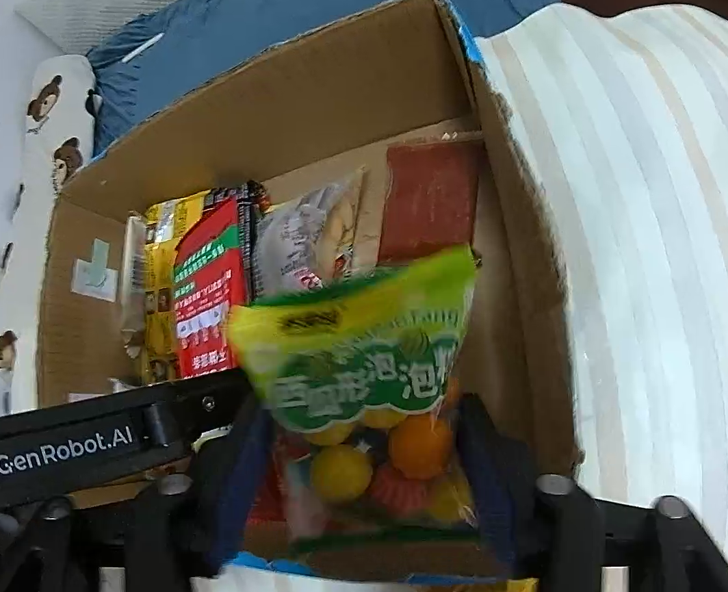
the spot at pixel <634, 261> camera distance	7.5 inches.
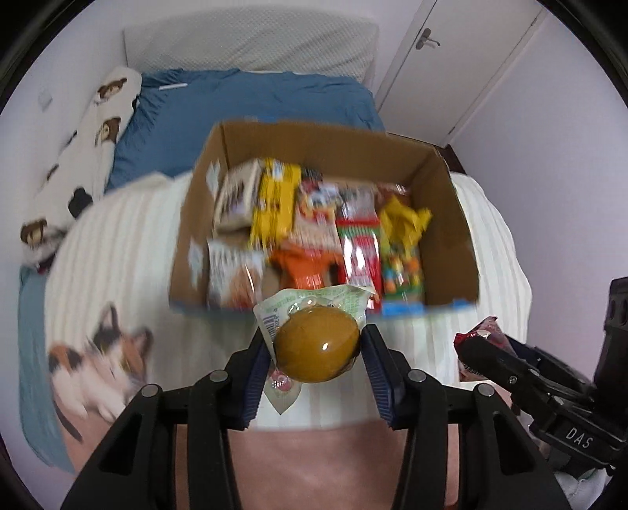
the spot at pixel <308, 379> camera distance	4.1 inches.
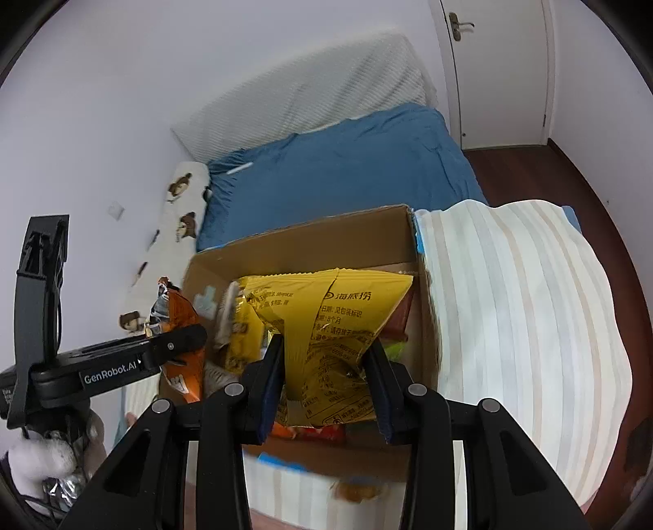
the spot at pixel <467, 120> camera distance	46.7 inches.
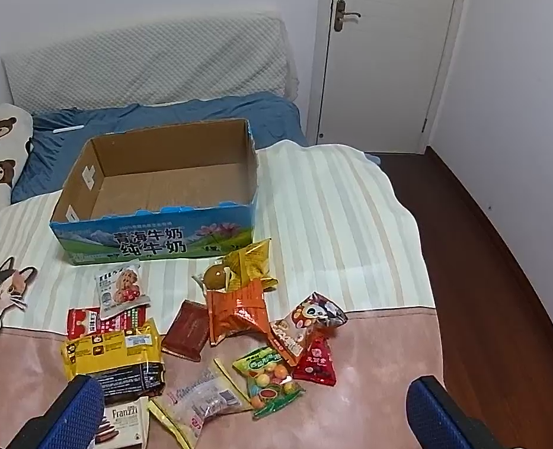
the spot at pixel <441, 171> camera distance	88.0 inches.
